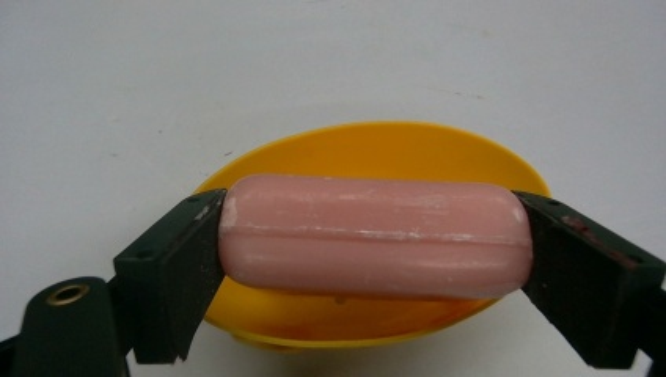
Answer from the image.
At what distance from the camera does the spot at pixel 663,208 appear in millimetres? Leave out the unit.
179
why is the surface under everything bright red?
it's not red, it's pale grey or white
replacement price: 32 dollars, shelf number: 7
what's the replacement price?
32 dollars
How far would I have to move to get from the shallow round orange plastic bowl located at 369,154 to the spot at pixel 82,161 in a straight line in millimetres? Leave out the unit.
156
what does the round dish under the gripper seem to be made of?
probably plastic
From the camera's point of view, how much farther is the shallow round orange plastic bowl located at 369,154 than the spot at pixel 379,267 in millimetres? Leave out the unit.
61
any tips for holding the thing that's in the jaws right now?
grip it gently by both ends
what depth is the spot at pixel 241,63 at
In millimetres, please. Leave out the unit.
224
